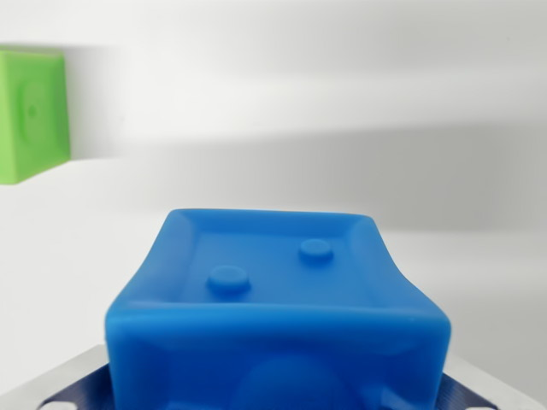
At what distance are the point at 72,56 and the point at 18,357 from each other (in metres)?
0.187

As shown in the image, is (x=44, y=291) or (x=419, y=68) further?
(x=44, y=291)

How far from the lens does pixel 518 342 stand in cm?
26.7

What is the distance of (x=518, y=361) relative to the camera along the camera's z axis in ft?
0.889

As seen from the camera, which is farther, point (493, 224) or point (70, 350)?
point (70, 350)

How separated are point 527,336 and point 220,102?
230 millimetres

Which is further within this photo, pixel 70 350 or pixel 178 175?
pixel 70 350

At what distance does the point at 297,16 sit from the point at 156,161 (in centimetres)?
10.4

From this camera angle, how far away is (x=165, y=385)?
76 mm

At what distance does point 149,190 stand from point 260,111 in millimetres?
75

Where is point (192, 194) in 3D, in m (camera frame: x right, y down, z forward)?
(-0.049, -0.007, 0.241)

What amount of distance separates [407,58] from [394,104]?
0.023 metres

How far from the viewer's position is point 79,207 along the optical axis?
24.3cm

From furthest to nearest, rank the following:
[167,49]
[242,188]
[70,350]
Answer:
[70,350] → [242,188] → [167,49]

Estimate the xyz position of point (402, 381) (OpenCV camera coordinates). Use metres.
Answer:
(0.022, 0.031, 0.078)

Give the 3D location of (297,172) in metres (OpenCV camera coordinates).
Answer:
(0.010, -0.019, 0.237)

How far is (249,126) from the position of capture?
23.0 centimetres

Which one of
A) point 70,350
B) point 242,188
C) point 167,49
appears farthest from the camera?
point 70,350

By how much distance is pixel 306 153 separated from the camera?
23.4 cm

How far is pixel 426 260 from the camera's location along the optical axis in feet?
0.825

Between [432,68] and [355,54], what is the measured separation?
4.0 cm

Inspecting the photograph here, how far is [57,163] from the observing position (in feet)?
0.727

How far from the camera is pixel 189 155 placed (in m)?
0.235
